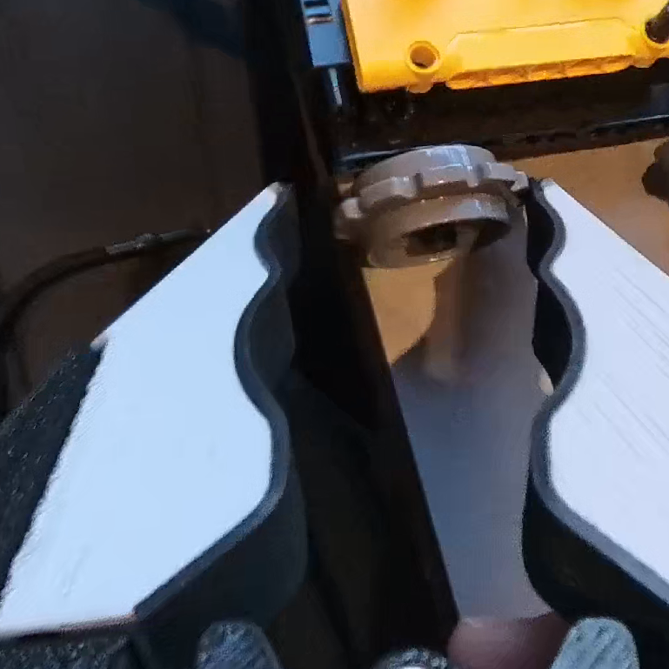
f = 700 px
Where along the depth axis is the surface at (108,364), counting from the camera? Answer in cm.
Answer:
9.4 centimeters
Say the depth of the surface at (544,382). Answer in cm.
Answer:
15.6 centimeters
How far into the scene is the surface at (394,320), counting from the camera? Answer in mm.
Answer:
158 millimeters
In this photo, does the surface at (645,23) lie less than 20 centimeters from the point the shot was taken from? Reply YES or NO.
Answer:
YES
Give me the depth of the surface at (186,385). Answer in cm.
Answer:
9.0 centimeters
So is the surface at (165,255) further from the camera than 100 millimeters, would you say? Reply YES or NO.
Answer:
YES
